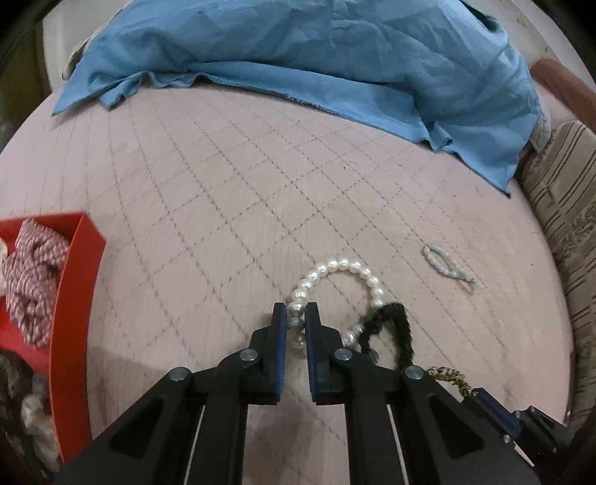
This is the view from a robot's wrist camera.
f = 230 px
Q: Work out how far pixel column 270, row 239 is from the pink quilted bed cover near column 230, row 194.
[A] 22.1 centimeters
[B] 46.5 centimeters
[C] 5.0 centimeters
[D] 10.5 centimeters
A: C
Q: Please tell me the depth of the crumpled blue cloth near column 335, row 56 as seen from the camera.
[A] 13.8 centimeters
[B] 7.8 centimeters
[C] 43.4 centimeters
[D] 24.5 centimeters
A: D
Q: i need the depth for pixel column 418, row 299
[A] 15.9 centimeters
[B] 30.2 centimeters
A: A
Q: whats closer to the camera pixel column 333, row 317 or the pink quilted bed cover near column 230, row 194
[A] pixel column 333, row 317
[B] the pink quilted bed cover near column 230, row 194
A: A
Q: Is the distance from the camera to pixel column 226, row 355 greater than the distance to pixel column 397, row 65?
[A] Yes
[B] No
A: B
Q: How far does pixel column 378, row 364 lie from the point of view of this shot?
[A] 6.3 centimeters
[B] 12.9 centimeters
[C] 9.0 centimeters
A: B
